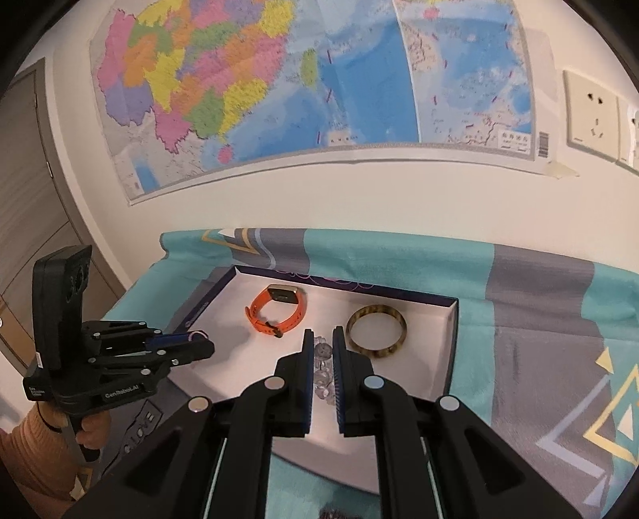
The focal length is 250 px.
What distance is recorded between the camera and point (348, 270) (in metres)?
0.341

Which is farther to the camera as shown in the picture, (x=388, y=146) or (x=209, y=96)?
(x=209, y=96)

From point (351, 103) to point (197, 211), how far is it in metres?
0.367

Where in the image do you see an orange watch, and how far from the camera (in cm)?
(280, 311), 29.2 cm

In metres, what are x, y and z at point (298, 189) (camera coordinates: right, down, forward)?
(-0.032, -0.120, 0.322)

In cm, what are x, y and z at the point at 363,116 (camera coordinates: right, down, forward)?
(4.6, -17.4, 22.3)

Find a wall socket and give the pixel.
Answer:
[591, 116]

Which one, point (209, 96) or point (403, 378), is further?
point (209, 96)

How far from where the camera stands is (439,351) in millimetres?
207

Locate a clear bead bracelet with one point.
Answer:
(324, 371)

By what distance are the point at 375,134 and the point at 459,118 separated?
0.314 feet

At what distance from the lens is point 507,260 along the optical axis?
0.756ft

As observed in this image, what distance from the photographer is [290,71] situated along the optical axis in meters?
0.208

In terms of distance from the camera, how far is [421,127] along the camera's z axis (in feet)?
0.675

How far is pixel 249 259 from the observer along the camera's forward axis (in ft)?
1.386

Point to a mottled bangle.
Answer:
[378, 331]

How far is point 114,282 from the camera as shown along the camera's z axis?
106.9cm

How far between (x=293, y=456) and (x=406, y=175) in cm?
30.2

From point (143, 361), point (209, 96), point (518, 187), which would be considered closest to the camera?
point (143, 361)

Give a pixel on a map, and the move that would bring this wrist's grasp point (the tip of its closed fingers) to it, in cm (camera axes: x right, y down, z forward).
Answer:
[280,80], offset (-5.0, -27.0, 9.2)

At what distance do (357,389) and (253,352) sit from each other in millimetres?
204

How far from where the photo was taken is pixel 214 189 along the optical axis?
1.256 feet
